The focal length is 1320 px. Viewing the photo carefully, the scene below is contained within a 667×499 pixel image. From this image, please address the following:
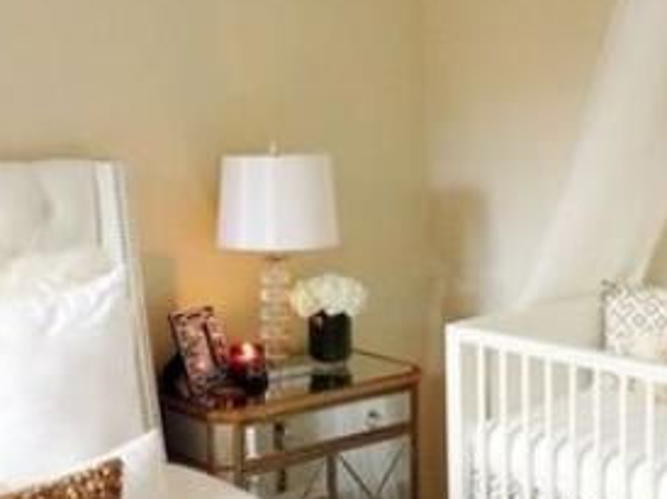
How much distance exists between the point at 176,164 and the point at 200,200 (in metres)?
0.14

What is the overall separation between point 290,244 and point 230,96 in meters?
0.55

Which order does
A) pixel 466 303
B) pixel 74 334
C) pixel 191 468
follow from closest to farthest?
pixel 74 334 < pixel 191 468 < pixel 466 303

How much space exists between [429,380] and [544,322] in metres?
1.01

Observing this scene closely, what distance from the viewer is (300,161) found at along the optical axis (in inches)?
142

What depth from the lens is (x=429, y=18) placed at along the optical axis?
4.38 metres

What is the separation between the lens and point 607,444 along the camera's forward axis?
3.14 m

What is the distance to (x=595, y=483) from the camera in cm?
308

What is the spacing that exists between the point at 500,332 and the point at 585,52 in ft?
3.33

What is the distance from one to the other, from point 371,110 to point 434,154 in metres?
0.30

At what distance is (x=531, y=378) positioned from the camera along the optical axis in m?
3.67

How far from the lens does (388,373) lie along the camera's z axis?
3.77 metres

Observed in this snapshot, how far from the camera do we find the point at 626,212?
353 cm

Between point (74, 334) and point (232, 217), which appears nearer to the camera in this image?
point (74, 334)

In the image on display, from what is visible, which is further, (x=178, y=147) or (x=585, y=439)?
(x=178, y=147)

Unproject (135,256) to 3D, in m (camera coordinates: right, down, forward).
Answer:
(-0.52, 0.02, 3.47)

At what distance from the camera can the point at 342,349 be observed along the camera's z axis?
153 inches

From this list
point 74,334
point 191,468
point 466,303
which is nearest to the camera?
point 74,334

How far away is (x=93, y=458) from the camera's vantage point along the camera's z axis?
9.33 ft

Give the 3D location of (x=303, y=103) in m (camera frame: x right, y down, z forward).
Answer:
(-0.09, -0.45, 4.07)

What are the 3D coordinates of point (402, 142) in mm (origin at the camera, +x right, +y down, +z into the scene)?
(231, -354, 4376)

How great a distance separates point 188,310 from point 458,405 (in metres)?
0.85
